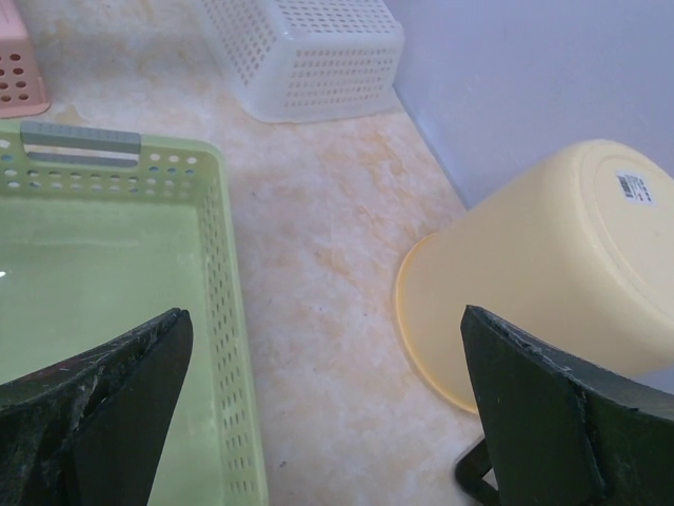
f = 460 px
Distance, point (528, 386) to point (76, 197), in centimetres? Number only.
41.3
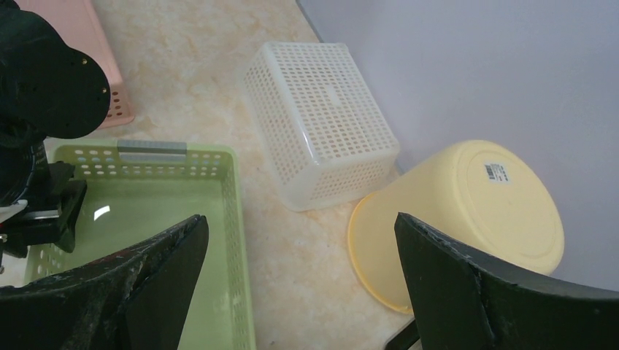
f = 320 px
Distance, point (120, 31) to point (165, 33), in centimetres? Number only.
8.1
